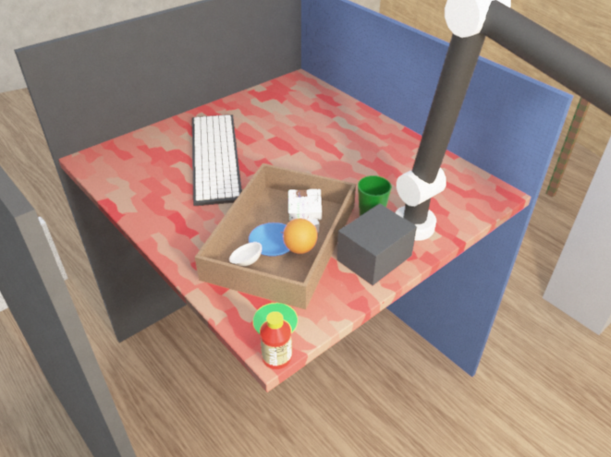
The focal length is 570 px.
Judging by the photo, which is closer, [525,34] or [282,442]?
[525,34]

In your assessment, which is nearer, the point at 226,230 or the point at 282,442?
the point at 226,230

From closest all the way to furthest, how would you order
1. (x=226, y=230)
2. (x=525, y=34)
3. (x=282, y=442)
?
1. (x=525, y=34)
2. (x=226, y=230)
3. (x=282, y=442)

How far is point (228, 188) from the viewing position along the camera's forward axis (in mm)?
1539

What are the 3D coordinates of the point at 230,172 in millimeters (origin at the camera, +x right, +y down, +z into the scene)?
(-209, -157, 1600)

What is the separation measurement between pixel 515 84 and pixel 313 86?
0.774 meters

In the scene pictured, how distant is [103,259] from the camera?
1.968m

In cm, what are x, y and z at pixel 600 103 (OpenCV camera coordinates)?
(46.6, -19.7, 88.8)

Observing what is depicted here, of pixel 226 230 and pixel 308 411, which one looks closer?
pixel 226 230

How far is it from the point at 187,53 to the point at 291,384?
47.24 inches

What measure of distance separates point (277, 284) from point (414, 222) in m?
0.396

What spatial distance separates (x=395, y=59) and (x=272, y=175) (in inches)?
21.62

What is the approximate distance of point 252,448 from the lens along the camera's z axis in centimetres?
191.0

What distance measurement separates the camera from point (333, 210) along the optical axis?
149.4cm

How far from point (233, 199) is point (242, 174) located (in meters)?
0.132

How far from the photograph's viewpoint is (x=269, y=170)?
152.5 cm

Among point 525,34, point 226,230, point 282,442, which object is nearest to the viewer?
point 525,34

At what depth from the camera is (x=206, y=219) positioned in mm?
1471

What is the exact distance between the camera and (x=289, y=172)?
4.937 ft

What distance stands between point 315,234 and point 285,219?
175mm

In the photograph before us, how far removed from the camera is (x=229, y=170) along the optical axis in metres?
1.607

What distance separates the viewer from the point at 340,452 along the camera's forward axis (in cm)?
189.6

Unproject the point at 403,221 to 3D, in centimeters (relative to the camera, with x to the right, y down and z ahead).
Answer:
(22.8, -1.7, 132.1)
